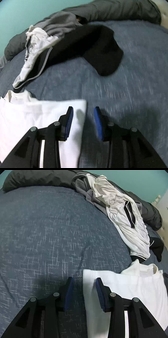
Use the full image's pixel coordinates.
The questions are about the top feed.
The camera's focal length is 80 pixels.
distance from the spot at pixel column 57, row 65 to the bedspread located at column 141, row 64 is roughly 25.9 centimeters
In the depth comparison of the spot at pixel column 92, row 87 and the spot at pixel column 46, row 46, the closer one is the spot at pixel column 92, row 87.
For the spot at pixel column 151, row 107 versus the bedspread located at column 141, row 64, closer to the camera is the spot at pixel column 151, row 107.
